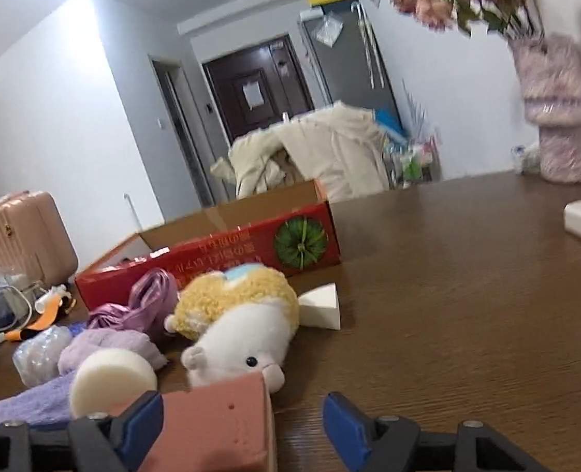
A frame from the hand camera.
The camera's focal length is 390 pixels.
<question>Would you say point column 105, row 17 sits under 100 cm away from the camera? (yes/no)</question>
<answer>No.</answer>
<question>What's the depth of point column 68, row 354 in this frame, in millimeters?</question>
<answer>286 mm.</answer>
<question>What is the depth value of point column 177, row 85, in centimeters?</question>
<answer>404.3 cm.</answer>
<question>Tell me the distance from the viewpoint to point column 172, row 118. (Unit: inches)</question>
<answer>141.0 in.</answer>
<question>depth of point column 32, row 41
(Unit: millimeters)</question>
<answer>2562 mm.</answer>
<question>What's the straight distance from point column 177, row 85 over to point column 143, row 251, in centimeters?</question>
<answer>398.4 cm.</answer>
